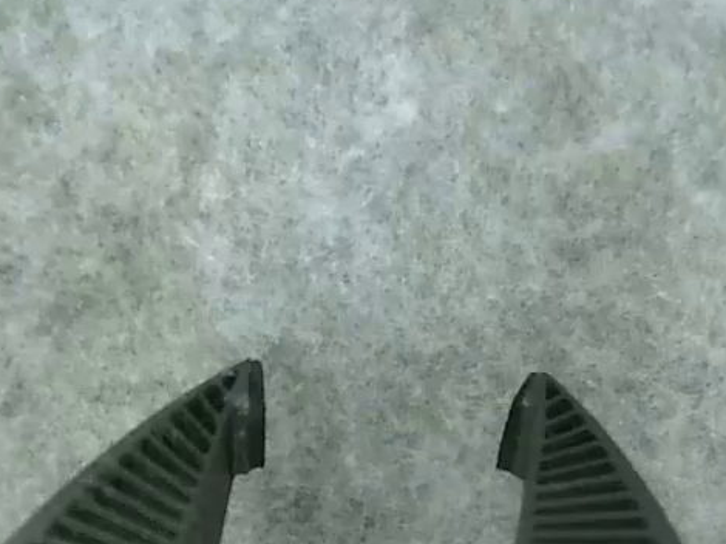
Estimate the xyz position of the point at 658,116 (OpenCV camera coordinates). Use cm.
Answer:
(6.3, -3.3, 15.3)

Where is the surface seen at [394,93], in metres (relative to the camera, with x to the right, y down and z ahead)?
(0.006, -0.036, 0.139)

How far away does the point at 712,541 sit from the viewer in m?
0.148

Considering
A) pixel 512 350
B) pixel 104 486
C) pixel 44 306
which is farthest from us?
pixel 512 350

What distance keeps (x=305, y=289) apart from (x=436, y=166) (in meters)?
0.036

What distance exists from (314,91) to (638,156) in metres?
0.070

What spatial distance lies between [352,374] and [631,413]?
0.193 feet

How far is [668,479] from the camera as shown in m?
0.147

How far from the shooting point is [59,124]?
0.124 meters

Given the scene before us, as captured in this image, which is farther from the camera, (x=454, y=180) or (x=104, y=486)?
(x=454, y=180)

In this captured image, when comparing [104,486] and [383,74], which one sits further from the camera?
[383,74]

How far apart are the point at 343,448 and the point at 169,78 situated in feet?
0.252

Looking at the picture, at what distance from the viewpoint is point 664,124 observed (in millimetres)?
153

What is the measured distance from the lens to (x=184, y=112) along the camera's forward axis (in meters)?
0.129

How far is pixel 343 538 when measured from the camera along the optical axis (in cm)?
13.0

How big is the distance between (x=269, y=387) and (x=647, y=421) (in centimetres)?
7.8

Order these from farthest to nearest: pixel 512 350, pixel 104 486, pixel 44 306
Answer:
pixel 512 350
pixel 44 306
pixel 104 486

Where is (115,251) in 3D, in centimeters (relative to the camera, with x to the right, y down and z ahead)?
(-4.5, -0.4, 12.4)

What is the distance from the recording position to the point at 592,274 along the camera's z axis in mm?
146

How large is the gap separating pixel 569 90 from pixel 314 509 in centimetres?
9.9

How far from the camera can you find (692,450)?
0.149 meters

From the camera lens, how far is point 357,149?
137 millimetres

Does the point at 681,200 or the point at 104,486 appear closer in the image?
the point at 104,486
